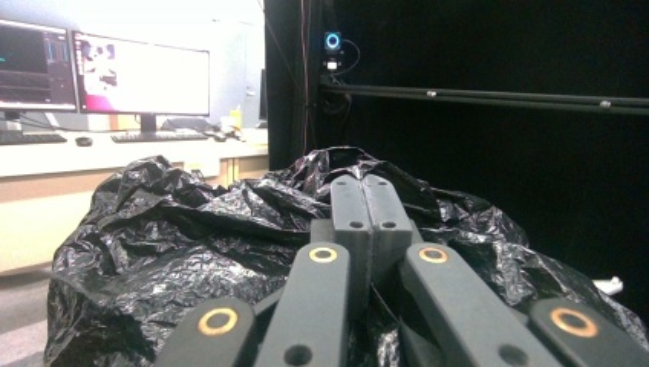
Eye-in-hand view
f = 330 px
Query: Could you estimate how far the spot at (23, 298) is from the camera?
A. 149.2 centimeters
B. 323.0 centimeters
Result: A. 149.2 centimeters
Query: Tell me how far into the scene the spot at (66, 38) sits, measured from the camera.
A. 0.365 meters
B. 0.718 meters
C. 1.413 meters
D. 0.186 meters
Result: C. 1.413 meters
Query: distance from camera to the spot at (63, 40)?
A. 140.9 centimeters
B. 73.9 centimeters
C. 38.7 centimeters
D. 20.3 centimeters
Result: A. 140.9 centimeters
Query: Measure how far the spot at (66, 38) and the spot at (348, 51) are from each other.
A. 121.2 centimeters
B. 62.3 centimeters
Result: A. 121.2 centimeters
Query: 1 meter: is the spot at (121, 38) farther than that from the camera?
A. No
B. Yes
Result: B. Yes
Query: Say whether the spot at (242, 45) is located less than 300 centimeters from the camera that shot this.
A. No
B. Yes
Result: A. No
